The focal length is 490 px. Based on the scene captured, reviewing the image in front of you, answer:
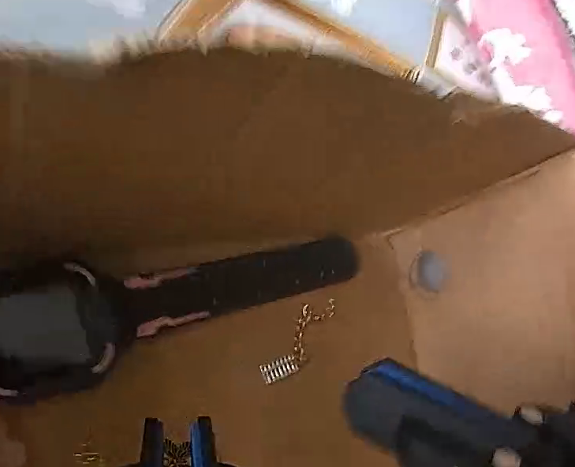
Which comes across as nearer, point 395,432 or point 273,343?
point 395,432

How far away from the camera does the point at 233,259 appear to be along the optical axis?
208mm

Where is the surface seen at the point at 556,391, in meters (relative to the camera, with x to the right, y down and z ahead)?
(0.140, 0.070, 0.208)

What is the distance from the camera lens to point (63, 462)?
0.15 metres

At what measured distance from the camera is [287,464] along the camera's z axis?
20.9cm

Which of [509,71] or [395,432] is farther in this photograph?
[509,71]

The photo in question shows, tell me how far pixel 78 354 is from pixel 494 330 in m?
0.20

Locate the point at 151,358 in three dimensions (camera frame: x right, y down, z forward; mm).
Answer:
(-54, 50, 186)

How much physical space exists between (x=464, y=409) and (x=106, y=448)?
131mm

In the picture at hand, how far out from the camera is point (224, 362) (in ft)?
0.67

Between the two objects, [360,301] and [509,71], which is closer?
[360,301]

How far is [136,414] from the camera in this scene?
0.572ft

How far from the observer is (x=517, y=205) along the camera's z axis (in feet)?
0.74

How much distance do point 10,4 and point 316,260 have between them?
0.19m

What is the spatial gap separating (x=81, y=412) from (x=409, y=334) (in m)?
0.18

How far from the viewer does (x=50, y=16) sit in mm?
188

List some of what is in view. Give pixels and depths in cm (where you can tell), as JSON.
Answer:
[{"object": "small gold earring", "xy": [175, 461]}, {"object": "cardboard box", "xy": [514, 286], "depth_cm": 22.8}]

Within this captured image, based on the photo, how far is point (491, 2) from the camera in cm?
45.3
